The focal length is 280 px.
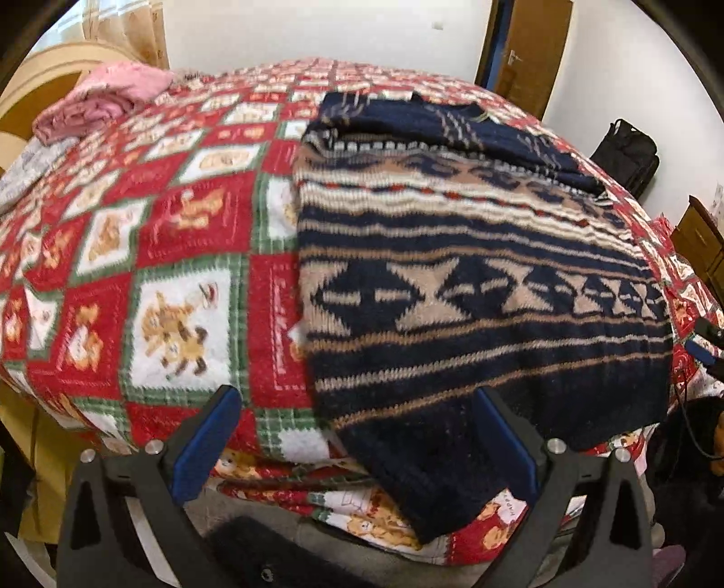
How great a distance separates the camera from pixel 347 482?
131mm

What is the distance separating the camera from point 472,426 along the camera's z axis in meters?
0.12

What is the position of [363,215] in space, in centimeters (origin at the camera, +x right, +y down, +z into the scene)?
(0.6, -5.9, 16.6)

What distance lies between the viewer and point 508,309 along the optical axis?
148mm

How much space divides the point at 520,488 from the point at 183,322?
0.17 meters

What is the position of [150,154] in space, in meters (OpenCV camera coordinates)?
(-0.258, -0.196, 0.240)

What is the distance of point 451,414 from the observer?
12.6 cm

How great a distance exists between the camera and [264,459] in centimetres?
13.0

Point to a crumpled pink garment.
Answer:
[100,101]

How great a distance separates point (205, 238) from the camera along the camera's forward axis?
0.524ft

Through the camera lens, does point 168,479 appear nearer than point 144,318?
Yes

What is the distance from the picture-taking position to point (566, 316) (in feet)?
0.50

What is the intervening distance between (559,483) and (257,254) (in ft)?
0.58

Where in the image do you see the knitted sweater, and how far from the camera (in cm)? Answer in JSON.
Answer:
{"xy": [475, 280], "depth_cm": 15.4}

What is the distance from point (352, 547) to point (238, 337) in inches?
5.38

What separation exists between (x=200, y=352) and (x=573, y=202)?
0.38m

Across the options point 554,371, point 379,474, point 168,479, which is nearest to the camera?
point 168,479

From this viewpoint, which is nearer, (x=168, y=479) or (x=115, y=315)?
(x=168, y=479)

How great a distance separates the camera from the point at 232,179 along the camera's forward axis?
194 millimetres
